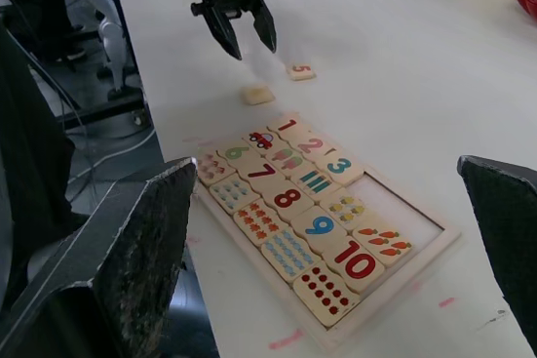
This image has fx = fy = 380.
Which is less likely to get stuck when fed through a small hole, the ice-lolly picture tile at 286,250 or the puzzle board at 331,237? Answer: the ice-lolly picture tile
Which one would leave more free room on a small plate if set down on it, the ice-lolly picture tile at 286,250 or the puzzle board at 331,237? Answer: the ice-lolly picture tile
